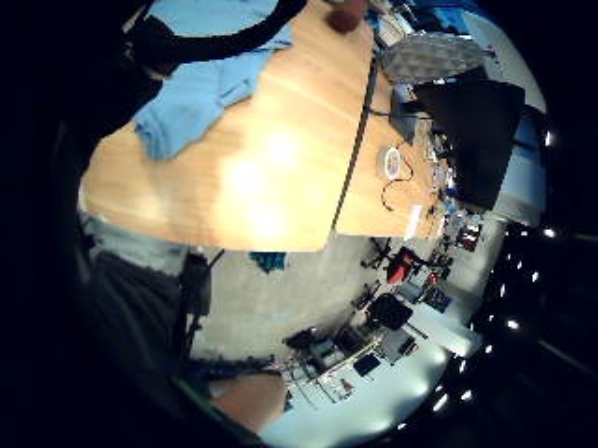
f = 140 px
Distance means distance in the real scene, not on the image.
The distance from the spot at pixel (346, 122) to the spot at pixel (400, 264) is 1.840 meters.
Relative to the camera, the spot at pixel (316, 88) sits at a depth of 0.243 meters.
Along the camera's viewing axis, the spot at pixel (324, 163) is 0.295 meters out.
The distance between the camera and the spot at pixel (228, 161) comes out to 0.212 meters.
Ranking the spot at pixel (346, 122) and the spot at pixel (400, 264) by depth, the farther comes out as the spot at pixel (400, 264).
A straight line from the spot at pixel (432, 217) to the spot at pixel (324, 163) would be 1.294 meters long.
